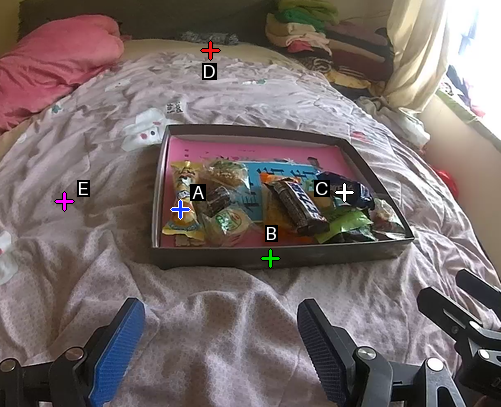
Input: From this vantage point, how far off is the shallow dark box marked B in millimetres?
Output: 229 mm
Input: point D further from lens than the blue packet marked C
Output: Yes
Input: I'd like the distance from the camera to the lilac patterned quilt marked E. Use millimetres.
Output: 249 mm
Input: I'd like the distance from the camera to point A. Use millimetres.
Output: 239 mm
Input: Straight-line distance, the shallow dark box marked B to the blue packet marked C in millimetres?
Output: 119 mm
